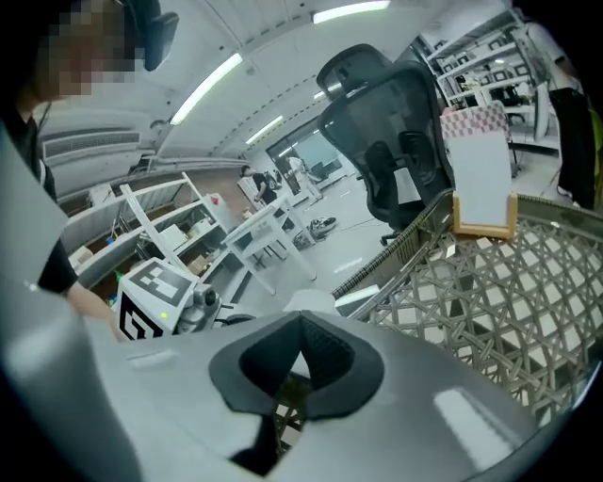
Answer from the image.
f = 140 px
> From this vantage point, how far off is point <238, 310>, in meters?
0.17
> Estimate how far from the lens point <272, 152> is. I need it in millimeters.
4623
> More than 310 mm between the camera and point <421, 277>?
No
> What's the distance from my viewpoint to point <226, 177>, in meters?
4.04
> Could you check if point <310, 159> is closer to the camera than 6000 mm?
Yes
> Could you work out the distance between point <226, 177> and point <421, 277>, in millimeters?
5102
